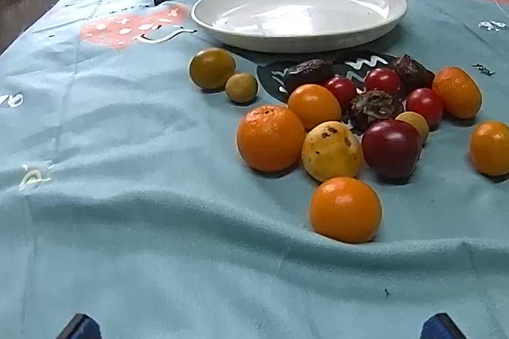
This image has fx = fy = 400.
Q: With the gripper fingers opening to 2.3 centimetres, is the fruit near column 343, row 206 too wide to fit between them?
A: Yes
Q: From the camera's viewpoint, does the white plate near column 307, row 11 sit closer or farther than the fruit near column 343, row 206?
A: Farther
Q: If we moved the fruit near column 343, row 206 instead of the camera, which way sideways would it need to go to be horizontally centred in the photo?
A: Left
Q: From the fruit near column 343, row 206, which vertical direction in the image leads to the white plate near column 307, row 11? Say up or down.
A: Up
